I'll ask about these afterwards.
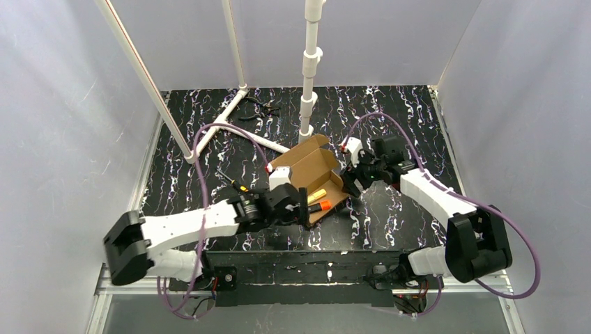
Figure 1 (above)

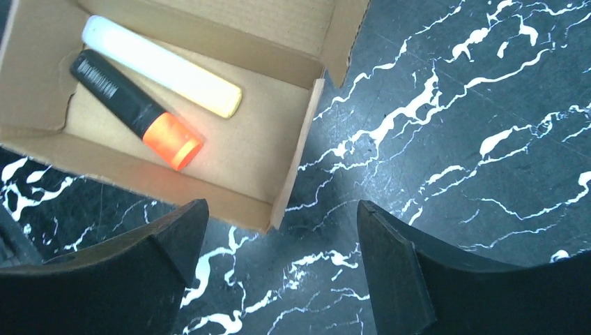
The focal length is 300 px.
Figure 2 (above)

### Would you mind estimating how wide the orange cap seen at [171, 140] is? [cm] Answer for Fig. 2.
~3.5 cm

